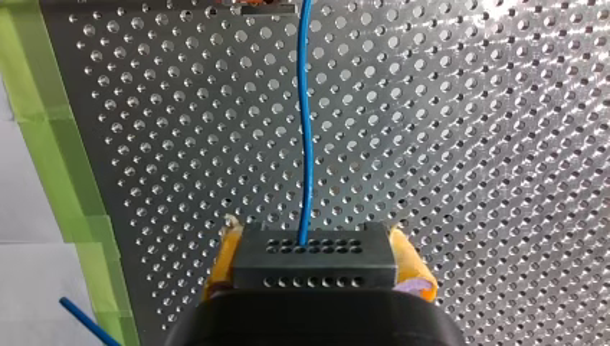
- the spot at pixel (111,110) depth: 37.1 centimetres
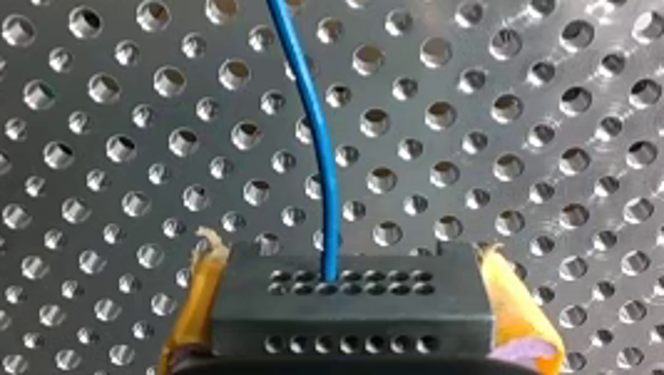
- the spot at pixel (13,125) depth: 23.6 centimetres
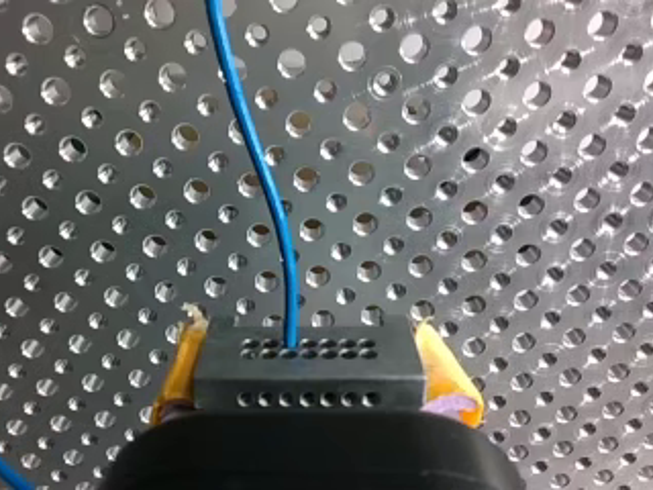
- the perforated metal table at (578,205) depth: 23.4 centimetres
